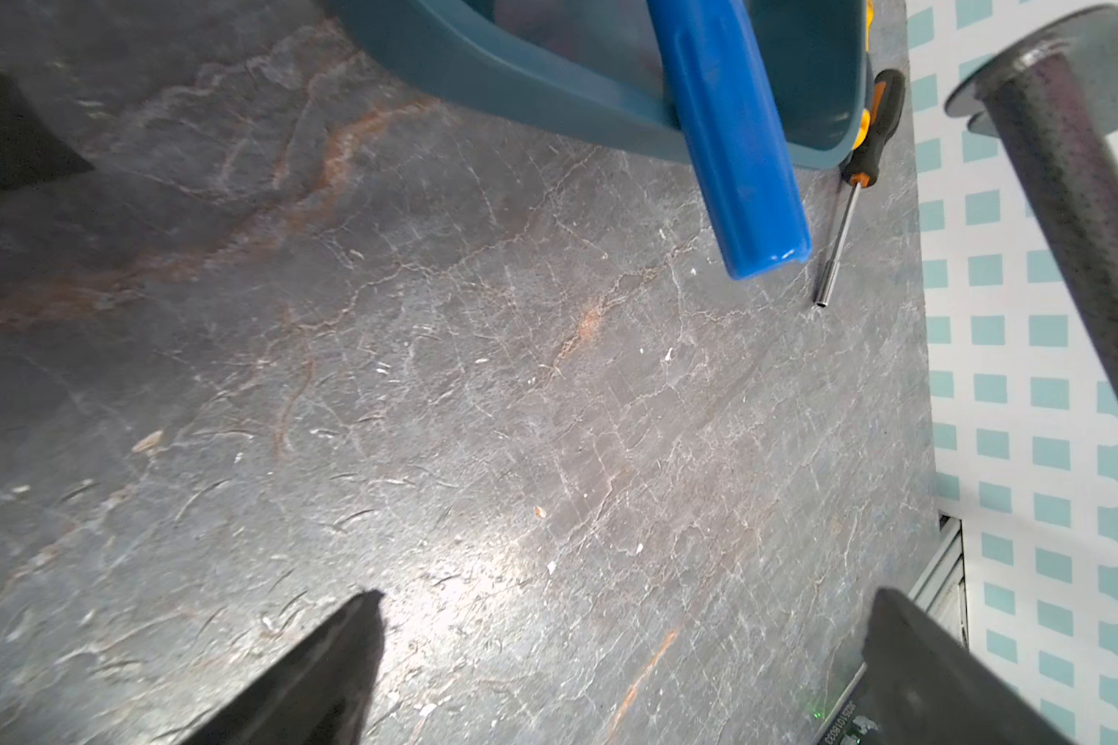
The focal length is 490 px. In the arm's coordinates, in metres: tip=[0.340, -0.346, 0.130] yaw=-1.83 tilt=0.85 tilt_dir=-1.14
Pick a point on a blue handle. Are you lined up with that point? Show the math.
Blue handle: pixel (717, 78)
Where the gripper would land, going straight down: (418, 502)
Error right in the picture ≈ 0.050 m
Error up in the picture ≈ 0.124 m
Picture right, in the arm's axes = (cos(yaw), sin(yaw)) = (cos(-1.83), sin(-1.83)) = (-0.256, -0.967)
Picture up, in the arm's axes = (-sin(yaw), cos(yaw)) = (0.967, -0.256)
Move = error right · picture right + error up · picture up = 0.050 · (-0.256, -0.967) + 0.124 · (0.967, -0.256) = (0.107, -0.080) m
New position = tip + move = (0.340, -0.346) + (0.107, -0.080) = (0.447, -0.426) m
Distance to move = √(0.107² + (-0.080)²) = 0.134 m
Lined up (within 0.02 m)? 0.134 ≥ 0.02, so no
